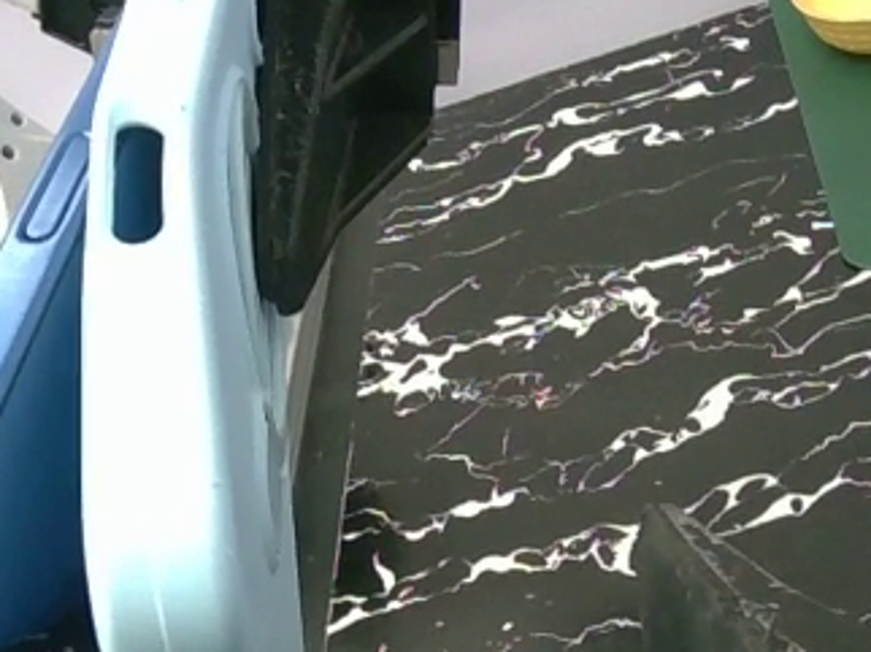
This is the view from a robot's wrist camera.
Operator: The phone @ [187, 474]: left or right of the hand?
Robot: left
